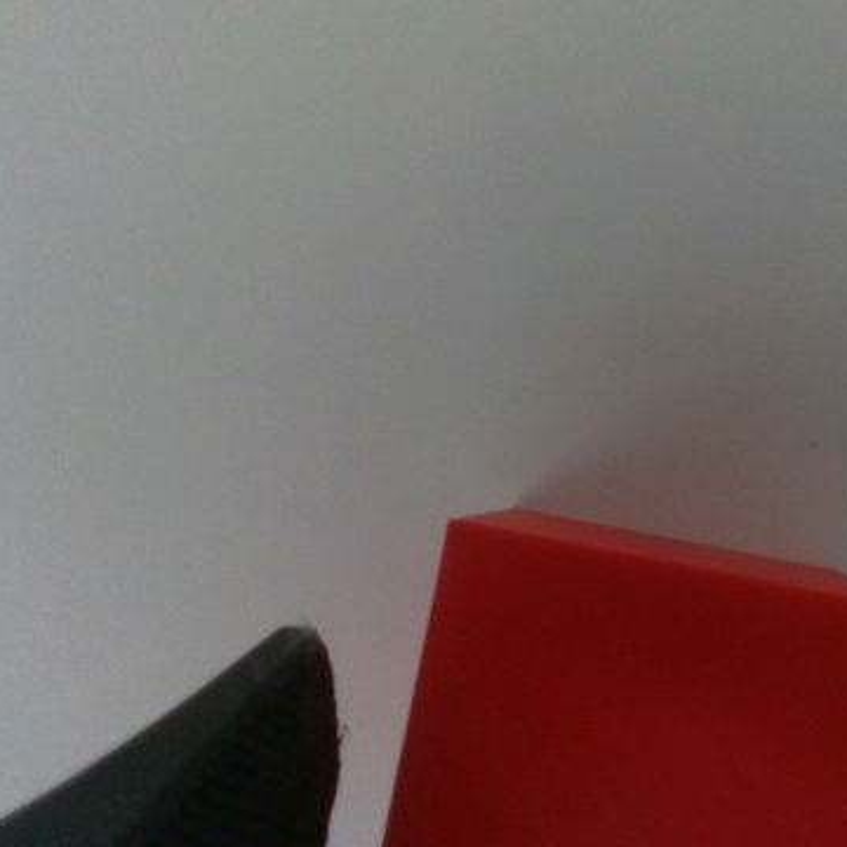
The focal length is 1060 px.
Getting the TCP in line with the red cube @ (657, 685) takes 0 cm to the right and 1 cm up.
